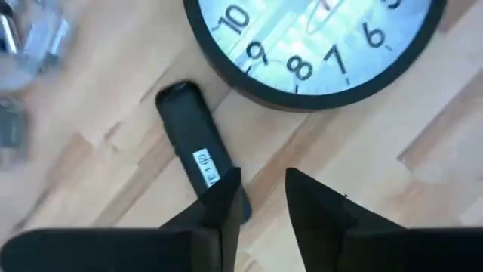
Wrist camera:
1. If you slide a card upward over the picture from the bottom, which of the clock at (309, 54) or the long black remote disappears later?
The clock
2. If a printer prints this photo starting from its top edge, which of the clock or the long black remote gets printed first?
The clock
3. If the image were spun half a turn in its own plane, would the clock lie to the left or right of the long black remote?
Left
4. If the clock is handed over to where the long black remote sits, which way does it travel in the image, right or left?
Left
